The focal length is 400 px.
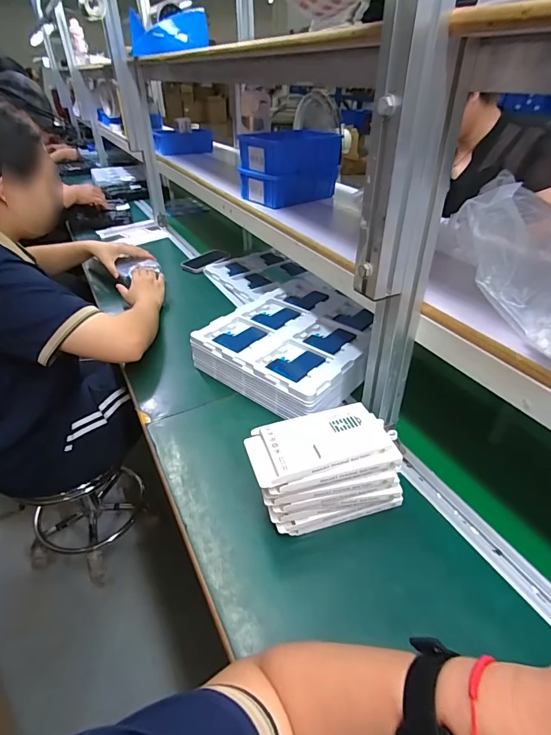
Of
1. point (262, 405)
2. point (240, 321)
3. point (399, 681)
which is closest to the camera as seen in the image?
point (399, 681)

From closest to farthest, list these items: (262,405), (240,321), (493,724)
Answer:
(493,724) → (262,405) → (240,321)

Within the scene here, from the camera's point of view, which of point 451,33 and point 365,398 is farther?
point 365,398

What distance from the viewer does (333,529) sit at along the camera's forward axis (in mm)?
502

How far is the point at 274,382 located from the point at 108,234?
3.486 feet

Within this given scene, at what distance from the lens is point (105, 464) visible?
0.961m

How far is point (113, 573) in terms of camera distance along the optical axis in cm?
118.5

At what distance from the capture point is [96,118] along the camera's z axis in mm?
2086

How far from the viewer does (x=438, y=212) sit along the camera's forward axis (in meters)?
0.419

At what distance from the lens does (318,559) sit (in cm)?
47.7

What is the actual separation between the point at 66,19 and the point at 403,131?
2238 mm

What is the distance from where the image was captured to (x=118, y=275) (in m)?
0.999

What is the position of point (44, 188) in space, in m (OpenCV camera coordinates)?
(-0.428, -0.331, 0.734)

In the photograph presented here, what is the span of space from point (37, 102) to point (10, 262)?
0.988 meters

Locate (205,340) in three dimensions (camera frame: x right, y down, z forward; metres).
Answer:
(-0.125, -0.049, 0.711)

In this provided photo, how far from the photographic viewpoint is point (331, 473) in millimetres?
425

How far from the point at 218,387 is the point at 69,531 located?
871 mm

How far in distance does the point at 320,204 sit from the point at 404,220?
1.709 feet

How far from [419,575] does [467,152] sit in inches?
42.76

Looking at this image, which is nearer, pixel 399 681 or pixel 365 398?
pixel 399 681

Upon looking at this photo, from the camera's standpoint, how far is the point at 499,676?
212 millimetres

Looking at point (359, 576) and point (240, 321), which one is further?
point (240, 321)

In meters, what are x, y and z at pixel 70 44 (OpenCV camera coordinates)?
(-0.958, -1.513, 1.852)
